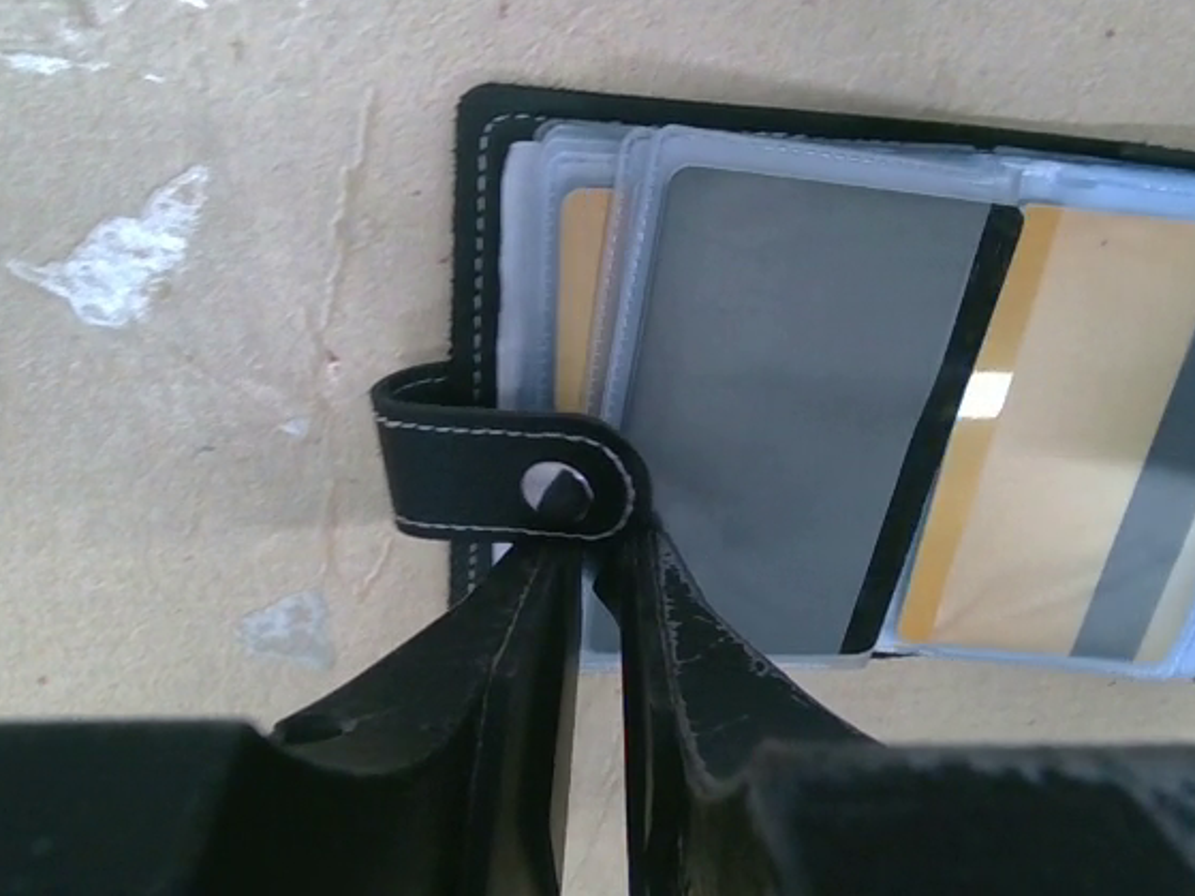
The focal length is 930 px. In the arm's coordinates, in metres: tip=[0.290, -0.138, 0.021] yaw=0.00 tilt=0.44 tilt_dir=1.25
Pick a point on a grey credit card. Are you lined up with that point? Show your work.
Grey credit card: at (800, 388)
Spot straight below the gripper: (593, 495)
Error right in the image ≈ 0.031 m
Error up in the image ≈ 0.024 m
Image right, in the arm's axes = (cos(yaw), sin(yaw)) = (cos(0.00), sin(0.00)) = (1.000, 0.000)
Image up, in the arm's axes = (-sin(yaw), cos(yaw)) = (0.000, 1.000)
Move = error right * image right + error up * image up = 0.031 * (1.000, 0.000) + 0.024 * (0.000, 1.000) = (0.031, 0.024) m
New position = tip + move = (0.290, -0.138) + (0.031, 0.024) = (0.321, -0.114) m
Distance to move = sqrt(0.031^2 + 0.024^2) = 0.039 m
Lined up (within 0.02 m)? 0.039 >= 0.02, so no
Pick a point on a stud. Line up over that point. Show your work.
Stud: at (544, 486)
Spot straight below the gripper: (593, 495)
Error right in the image ≈ -0.010 m
Error up in the image ≈ 0.015 m
Image right, in the arm's axes = (cos(yaw), sin(yaw)) = (cos(0.00), sin(0.00)) = (1.000, 0.000)
Image up, in the arm's axes = (-sin(yaw), cos(yaw)) = (0.000, 1.000)
Move = error right * image right + error up * image up = -0.010 * (1.000, 0.000) + 0.015 * (0.000, 1.000) = (-0.010, 0.015) m
New position = tip + move = (0.290, -0.138) + (-0.010, 0.015) = (0.280, -0.123) m
Distance to move = sqrt((-0.010)^2 + 0.015^2) = 0.018 m
Lined up before moving (within 0.02 m)? 0.018 < 0.02, so yes
